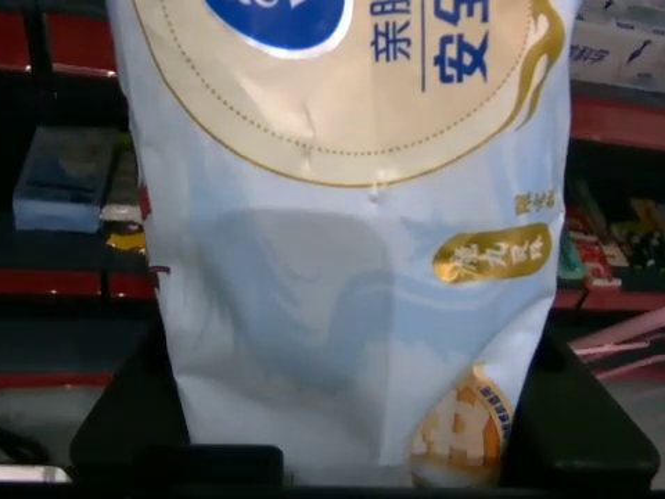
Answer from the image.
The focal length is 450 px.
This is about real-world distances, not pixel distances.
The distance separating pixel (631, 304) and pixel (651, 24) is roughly 25 in.
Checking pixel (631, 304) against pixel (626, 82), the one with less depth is pixel (626, 82).
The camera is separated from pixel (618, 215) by 40 in.
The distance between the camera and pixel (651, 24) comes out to 18 in.
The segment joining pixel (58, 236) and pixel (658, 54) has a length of 31 in.
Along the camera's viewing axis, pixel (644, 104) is 19 in out.
